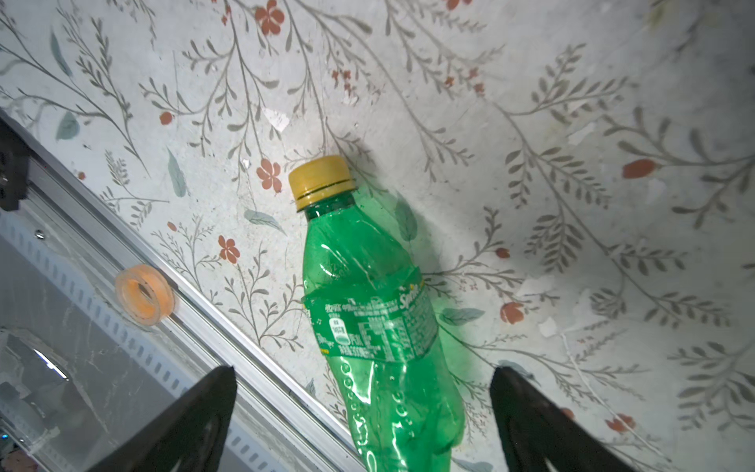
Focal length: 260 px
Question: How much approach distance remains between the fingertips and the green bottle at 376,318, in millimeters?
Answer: Approx. 24 millimeters.

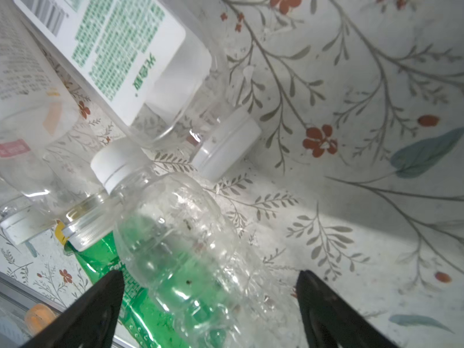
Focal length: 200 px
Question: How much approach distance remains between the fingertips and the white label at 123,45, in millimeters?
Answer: Approx. 49 millimeters.

